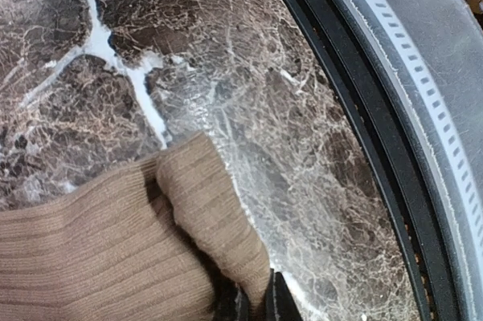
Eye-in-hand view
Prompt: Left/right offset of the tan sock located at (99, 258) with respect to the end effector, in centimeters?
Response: left 5.1

